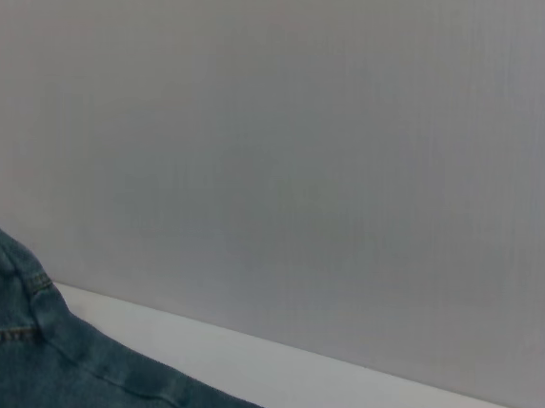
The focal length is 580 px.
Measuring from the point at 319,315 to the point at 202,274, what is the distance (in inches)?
3.46

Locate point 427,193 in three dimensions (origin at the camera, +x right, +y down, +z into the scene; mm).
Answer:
(79, -5, 294)

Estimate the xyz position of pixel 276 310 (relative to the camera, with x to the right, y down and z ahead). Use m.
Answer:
(0.003, 0.069, 0.373)

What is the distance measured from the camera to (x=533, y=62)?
249 mm

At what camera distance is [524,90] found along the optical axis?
0.836 ft

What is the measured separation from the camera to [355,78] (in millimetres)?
290

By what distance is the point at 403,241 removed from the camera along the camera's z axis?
0.310m

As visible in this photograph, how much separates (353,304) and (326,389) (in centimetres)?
5.2

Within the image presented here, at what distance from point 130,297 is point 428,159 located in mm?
259

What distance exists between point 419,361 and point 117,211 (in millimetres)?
227

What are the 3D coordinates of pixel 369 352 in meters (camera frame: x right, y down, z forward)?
(0.059, 0.090, 0.349)

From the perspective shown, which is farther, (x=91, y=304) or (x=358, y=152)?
(x=91, y=304)

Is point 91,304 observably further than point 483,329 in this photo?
Yes

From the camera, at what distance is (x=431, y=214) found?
0.297 m

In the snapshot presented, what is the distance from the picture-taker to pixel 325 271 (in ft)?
1.124

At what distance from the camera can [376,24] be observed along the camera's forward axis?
0.276 m

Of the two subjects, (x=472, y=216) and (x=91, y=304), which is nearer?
(x=472, y=216)

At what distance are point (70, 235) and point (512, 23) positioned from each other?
1.116ft

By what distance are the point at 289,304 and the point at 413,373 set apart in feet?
0.278

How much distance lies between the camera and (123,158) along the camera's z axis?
39.0 cm

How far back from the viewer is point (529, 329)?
0.293 m
